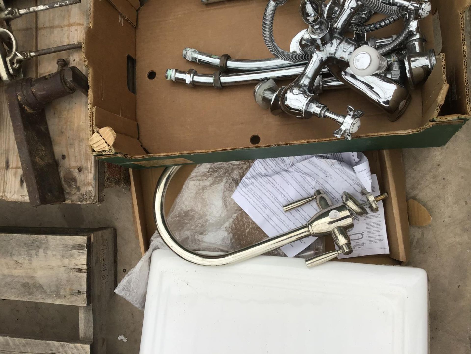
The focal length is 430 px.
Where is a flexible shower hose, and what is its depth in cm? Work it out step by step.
Pixel: (377, 24)
Edges: (353, 30), (406, 12)
Size in the image = √((406 - 353)² + (30 - 12)²) = 56 px
Real size ≈ 8.2 cm
Depth = focal length · real size / size in the image = 430 · 8.2 / 56 = 63.0 cm
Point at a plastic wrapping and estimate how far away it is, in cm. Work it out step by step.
Pixel: (205, 223)
Edges: (115, 290), (252, 163)
Size in the image = √((252 - 115)² + (290 - 163)²) = 187 px
Real size ≈ 33.1 cm
Depth = focal length · real size / size in the image = 430 · 33.1 / 187 = 76.1 cm
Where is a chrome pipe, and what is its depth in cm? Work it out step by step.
Pixel: (259, 62)
Edges: (188, 60), (393, 39)
Size in the image = √((393 - 188)² + (60 - 39)²) = 206 px
Real size ≈ 33.9 cm
Depth = focal length · real size / size in the image = 430 · 33.9 / 206 = 70.8 cm
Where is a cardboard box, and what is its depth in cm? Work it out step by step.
Pixel: (376, 164)
Edges: (134, 199), (421, 211)
Size in the image = √((421 - 134)² + (211 - 199)²) = 287 px
Real size ≈ 49.0 cm
Depth = focal length · real size / size in the image = 430 · 49.0 / 287 = 73.4 cm
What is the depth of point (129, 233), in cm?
96.9
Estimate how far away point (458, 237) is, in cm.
81.8
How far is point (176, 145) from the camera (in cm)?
75.7
